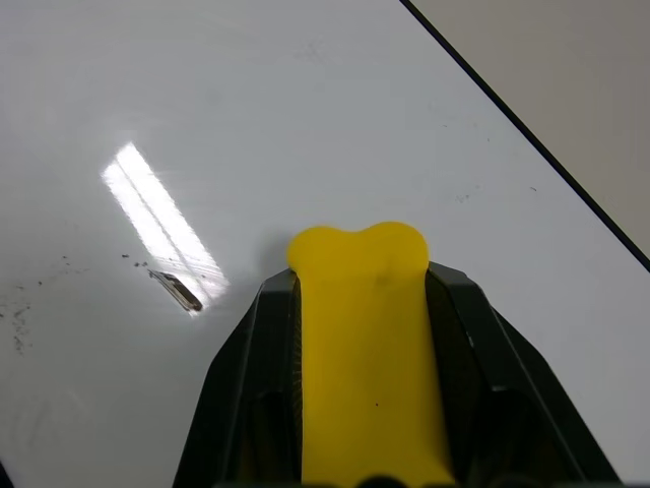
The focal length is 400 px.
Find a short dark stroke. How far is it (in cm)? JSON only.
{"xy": [176, 289], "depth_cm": 10.8}
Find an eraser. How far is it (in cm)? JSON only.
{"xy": [356, 337], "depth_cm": 8.3}
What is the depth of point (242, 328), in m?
0.073
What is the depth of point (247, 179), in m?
0.123
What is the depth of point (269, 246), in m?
0.118
